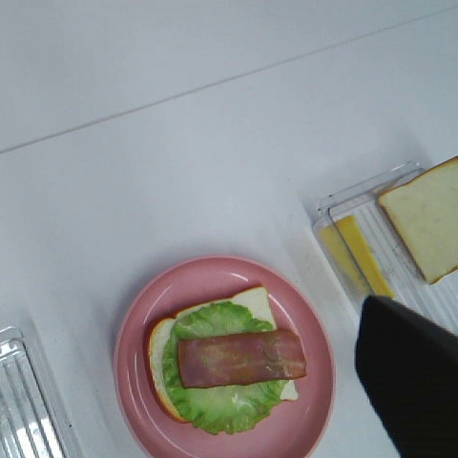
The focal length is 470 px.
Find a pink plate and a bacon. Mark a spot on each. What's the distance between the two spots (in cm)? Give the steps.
Pink plate: at (288, 434), depth: about 44.7 cm
Bacon: at (254, 357), depth: about 44.2 cm
Difference in the image plane: about 8.1 cm
Depth difference = 44.7 - 44.2 = 0.5 cm
Straight-line distance = sqrt(difference in the image plane^2 + depth difference^2) = sqrt(8.1^2 + 0.5^2) = 8.1 cm
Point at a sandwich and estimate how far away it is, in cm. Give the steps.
Location: (224, 366)
Opposite edges: (152, 388), (301, 343)
Span in the image = sqrt((301 - 152)^2 + (388 - 343)^2) = 156 px
True span: about 14.9 cm
Depth = focal length * true span / span in the image = 470 * 14.9 / 156 = 44.9 cm
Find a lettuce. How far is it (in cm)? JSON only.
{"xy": [233, 409], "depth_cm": 43.2}
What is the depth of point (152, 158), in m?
0.53
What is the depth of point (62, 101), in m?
0.54
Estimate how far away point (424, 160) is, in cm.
58.5
